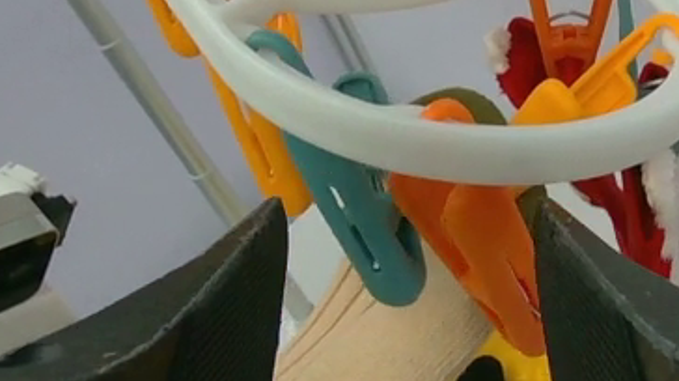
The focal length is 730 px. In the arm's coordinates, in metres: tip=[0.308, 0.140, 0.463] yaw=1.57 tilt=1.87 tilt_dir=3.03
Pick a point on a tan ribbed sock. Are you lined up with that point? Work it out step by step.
Tan ribbed sock: at (366, 363)
Spot straight below the gripper: (409, 215)
Offset right in the picture ≈ -0.039 m
Offset up in the picture ≈ 0.027 m, ignoring height (the point only appears below the landing spot because of the viewpoint)
Picture right, in the arm's axes = (cos(yaw), sin(yaw)) = (cos(1.57), sin(1.57)) = (0.001, 1.000)
Picture up, in the arm's axes = (-sin(yaw), cos(yaw)) = (-1.000, 0.001)
Move = offset right * picture right + offset up * picture up = -0.039 * (0.001, 1.000) + 0.027 * (-1.000, 0.001) = (-0.027, -0.039) m
New position = tip + move = (0.308, 0.140) + (-0.027, -0.039) = (0.281, 0.101) m
Length of the move = sqrt((-0.027)^2 + (-0.039)^2) = 0.047 m
Lined up (within 0.02 m)? 0.047 >= 0.02, so no
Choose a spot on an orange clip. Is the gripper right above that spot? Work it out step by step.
Orange clip: at (472, 225)
Spot straight below the gripper: (409, 215)
Offset right in the picture ≈ 0.010 m
Offset up in the picture ≈ 0.008 m
Picture right, in the arm's axes = (cos(yaw), sin(yaw)) = (cos(1.57), sin(1.57)) = (0.001, 1.000)
Picture up, in the arm's axes = (-sin(yaw), cos(yaw)) = (-1.000, 0.001)
Move = offset right * picture right + offset up * picture up = 0.010 * (0.001, 1.000) + 0.008 * (-1.000, 0.001) = (-0.008, 0.010) m
New position = tip + move = (0.308, 0.140) + (-0.008, 0.010) = (0.300, 0.150) m
Length of the move = sqrt((-0.008)^2 + 0.010^2) = 0.013 m
Lined up (within 0.02 m)? 0.013 < 0.02, so yes
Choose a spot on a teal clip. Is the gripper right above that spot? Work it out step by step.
Teal clip: at (381, 243)
Spot straight below the gripper: (409, 215)
Offset right in the picture ≈ -0.013 m
Offset up in the picture ≈ 0.015 m, ignoring height (the point only appears below the landing spot because of the viewpoint)
Picture right, in the arm's axes = (cos(yaw), sin(yaw)) = (cos(1.57), sin(1.57)) = (0.001, 1.000)
Picture up, in the arm's axes = (-sin(yaw), cos(yaw)) = (-1.000, 0.001)
Move = offset right * picture right + offset up * picture up = -0.013 * (0.001, 1.000) + 0.015 * (-1.000, 0.001) = (-0.015, -0.013) m
New position = tip + move = (0.308, 0.140) + (-0.015, -0.013) = (0.293, 0.127) m
Length of the move = sqrt((-0.015)^2 + (-0.013)^2) = 0.01985 m
Lined up (within 0.02 m)? 0.01985 < 0.02, so yes
